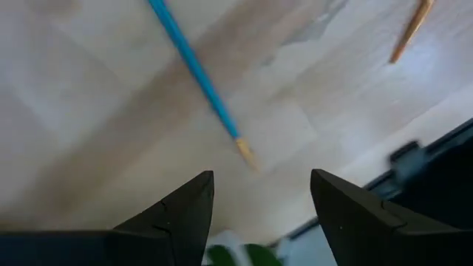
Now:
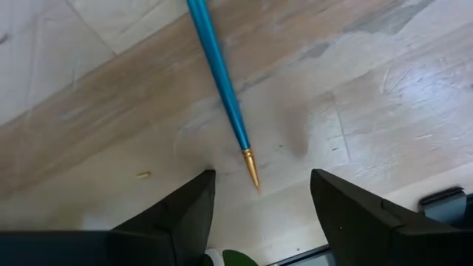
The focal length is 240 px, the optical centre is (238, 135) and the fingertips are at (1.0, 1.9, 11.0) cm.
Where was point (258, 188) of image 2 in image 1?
[254, 168]
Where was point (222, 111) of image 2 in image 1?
[214, 113]
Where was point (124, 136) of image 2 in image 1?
[153, 141]
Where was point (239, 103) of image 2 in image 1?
[225, 105]
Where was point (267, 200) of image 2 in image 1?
[263, 178]
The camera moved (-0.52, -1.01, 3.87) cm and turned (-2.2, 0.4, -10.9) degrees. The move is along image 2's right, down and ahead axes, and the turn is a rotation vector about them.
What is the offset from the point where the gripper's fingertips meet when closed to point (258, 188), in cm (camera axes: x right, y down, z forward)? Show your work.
Same point in image 1: (254, 168)
Lens distortion: small
With the camera's turn undone = (254, 168) rotated by (2.2, -0.4, 10.9) degrees = (247, 161)
Parallax in y = 161 − 188 = -27 px
Pixels from centre = 161 − 135 = 26 px
Depth = (focal length × move down − pixels from centre × move ahead) ÷ parallax = (240 × (-1.01) − 26 × 3.87) ÷ (-27) = (-242.4 − 100.62) ÷ (-27) = -343.02 ÷ (-27) = 12.7 cm
Right of the camera = (x − centre x) × depth ÷ focal length = (258 − 238) × 12.7 ÷ 240 = 1.1 cm
Down from the camera = (y − centre y) × depth ÷ focal length = (188 − 135) × 12.7 ÷ 240 = 2.8 cm
Offset = (right, down, depth) − fingertips = (1.1, 2.8, 12.7) − (1.0, 1.9, 11.0) = (0.1, 0.9, 1.7) cm
Between the fingers? maybe
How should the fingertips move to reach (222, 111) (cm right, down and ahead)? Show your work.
Same point in image 1: (214, 113)
Lens distortion: small
With the camera's turn undone = (214, 113) rotated by (2.2, -0.4, 10.9) degrees = (218, 99)
Parallax in y = 99 − 111 = -12 px
Pixels from centre = 99 − 135 = -36 px
Depth = (focal length × move down − pixels from centre × move ahead) ÷ parallax = (240 × (-1.01) − (-36) × 3.87) ÷ (-12) = (-242.4 − (-139.32)) ÷ (-12) = -103.08 ÷ (-12) = 8.6 cm
Right of the camera = (x − centre x) × depth ÷ focal length = (222 − 238) × 8.6 ÷ 240 = -0.6 cm
Down from the camera = (y − centre y) × depth ÷ focal length = (111 − 135) × 8.6 ÷ 240 = -0.9 cm
Offset = (right, down, depth) − fingertips = (-0.6, -0.9, 8.6) − (1.0, 1.9, 11.0) = (-1.6, -2.8, -2.4) cm
Between the fingers? no
